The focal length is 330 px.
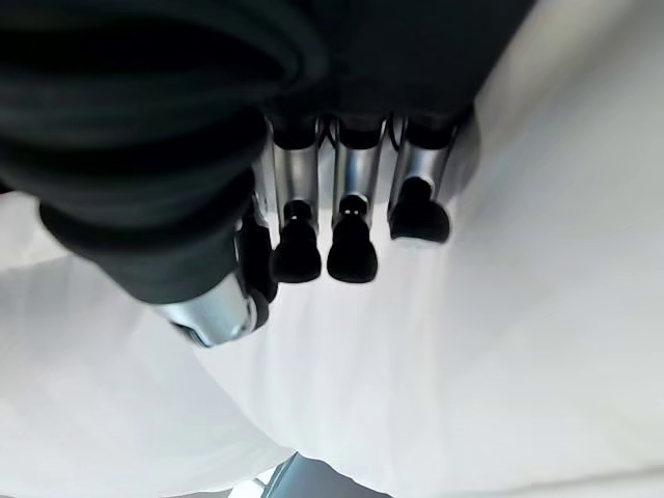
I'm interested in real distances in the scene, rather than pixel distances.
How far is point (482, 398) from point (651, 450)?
54 millimetres

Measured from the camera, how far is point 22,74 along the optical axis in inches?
1.60

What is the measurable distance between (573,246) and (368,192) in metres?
0.064

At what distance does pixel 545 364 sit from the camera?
0.119 m

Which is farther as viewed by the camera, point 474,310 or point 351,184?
point 474,310

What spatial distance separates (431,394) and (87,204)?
0.161 meters

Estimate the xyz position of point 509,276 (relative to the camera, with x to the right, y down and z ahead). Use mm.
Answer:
(69, 4, 117)

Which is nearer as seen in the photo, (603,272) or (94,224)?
(94,224)

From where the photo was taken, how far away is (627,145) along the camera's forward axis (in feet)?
0.267

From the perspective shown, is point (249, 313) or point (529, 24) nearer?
point (529, 24)

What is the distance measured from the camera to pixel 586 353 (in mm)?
107

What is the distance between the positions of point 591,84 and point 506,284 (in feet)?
0.211

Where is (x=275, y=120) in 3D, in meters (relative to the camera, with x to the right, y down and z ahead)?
(-0.011, -0.037, 0.085)

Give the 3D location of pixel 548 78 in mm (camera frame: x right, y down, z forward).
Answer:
(61, -49, 86)

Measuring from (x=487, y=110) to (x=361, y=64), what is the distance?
54 mm

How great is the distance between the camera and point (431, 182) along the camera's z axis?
95 mm

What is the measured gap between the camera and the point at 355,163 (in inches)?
3.77

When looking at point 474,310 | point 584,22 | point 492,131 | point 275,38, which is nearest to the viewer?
point 275,38

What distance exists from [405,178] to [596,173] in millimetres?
50

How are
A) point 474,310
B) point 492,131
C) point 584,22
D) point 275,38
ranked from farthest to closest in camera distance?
point 474,310
point 492,131
point 584,22
point 275,38

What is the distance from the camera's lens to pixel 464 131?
0.105 meters

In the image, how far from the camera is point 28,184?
0.053 meters

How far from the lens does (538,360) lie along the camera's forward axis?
120 mm
